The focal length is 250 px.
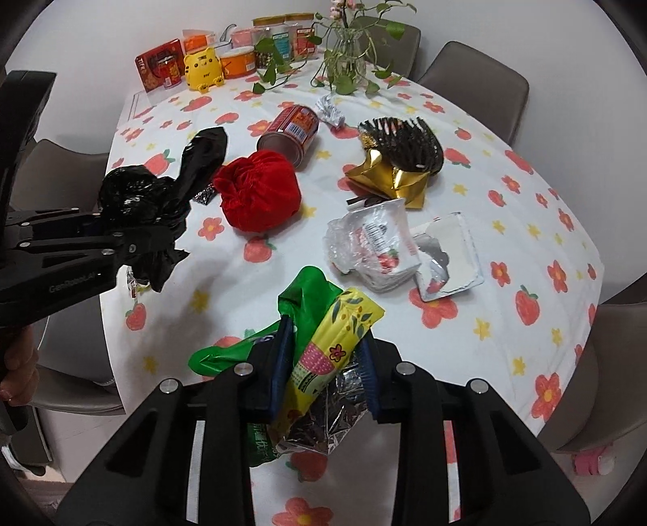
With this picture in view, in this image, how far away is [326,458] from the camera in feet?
0.55

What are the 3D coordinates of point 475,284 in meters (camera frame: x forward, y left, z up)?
(0.210, -0.149, -0.024)

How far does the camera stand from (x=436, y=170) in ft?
0.92

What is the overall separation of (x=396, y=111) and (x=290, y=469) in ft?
1.89

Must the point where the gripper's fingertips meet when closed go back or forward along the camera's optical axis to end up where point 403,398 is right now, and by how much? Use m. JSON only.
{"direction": "back", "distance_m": 0.061}

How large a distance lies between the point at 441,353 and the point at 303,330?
6.62 inches

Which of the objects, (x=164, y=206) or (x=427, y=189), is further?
(x=427, y=189)

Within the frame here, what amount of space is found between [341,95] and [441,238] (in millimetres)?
405

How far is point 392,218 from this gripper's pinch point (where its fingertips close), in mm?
130

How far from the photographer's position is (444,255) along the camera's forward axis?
233 millimetres

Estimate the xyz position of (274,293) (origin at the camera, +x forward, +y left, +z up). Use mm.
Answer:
(242, 48, -33)

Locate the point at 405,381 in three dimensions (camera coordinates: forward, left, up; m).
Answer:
(0.072, -0.027, -0.040)

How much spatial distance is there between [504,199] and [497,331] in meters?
0.22

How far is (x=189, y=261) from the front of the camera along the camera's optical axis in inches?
10.14

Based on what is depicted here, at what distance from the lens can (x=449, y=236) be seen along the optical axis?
9.03 inches

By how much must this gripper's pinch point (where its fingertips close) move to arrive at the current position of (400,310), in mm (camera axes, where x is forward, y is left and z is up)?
(105, -76, -13)

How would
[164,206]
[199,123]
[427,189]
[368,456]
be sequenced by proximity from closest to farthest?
1. [164,206]
2. [368,456]
3. [427,189]
4. [199,123]

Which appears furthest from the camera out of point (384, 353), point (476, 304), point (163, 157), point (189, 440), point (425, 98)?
point (425, 98)

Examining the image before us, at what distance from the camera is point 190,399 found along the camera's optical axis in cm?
6.7

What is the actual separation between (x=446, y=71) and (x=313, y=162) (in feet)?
2.84

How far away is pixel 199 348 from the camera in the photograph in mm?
212

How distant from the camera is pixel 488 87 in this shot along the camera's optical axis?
607 mm

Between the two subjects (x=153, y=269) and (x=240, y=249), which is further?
(x=240, y=249)

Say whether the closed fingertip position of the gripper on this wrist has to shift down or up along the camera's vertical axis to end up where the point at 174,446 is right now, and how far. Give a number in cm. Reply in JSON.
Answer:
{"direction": "down", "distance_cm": 1.6}

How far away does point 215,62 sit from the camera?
0.47 m

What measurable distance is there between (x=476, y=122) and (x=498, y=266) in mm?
400

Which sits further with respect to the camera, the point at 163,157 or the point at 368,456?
the point at 163,157
